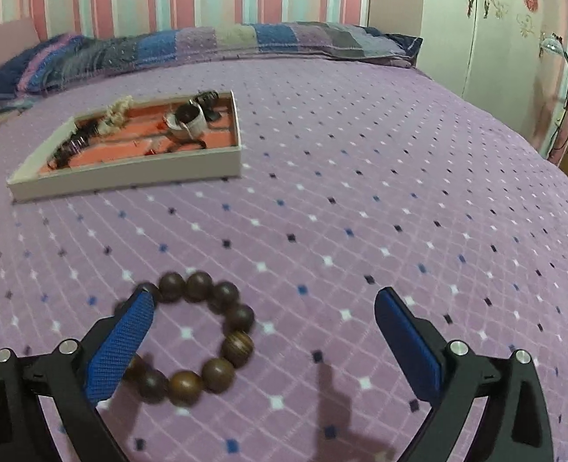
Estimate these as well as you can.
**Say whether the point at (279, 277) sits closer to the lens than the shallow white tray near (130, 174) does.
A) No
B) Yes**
B

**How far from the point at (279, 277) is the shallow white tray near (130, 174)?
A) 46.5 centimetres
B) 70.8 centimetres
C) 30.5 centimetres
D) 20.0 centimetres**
D

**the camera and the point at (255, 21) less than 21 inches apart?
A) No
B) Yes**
A

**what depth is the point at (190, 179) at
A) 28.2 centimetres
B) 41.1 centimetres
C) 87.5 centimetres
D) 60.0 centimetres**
A

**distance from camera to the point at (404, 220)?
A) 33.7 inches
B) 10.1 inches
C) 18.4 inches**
B

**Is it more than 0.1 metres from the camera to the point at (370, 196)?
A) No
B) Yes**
B

